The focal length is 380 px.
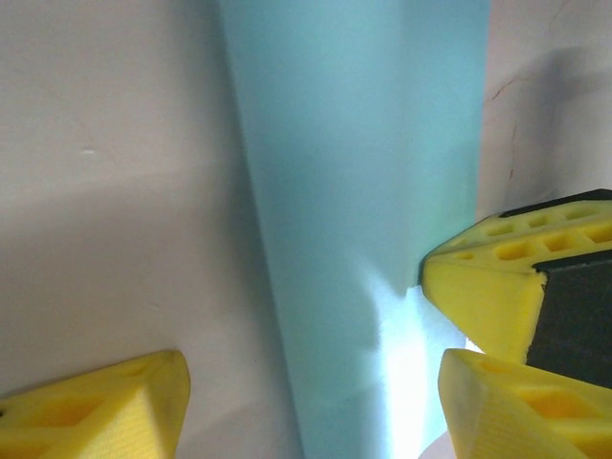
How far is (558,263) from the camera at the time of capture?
100 millimetres

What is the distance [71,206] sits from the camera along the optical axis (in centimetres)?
7.0

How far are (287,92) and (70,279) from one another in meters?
0.06

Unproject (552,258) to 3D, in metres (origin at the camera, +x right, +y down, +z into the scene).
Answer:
(0.068, 0.008, 0.103)

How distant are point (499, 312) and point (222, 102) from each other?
0.306ft

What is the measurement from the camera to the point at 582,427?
5.8 cm

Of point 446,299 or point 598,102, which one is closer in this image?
point 446,299

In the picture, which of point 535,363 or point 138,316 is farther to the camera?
point 535,363

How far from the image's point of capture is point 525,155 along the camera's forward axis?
0.475 ft

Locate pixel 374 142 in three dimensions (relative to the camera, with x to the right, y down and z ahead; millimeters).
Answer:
(18, -23, 101)

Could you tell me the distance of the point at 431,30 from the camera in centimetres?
10.1

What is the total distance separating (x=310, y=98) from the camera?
8.7 cm

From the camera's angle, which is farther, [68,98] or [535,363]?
[535,363]

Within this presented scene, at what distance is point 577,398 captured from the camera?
0.221ft

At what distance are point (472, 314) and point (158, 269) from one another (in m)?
0.09

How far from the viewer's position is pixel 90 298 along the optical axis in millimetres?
77

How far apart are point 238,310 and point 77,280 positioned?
38 mm
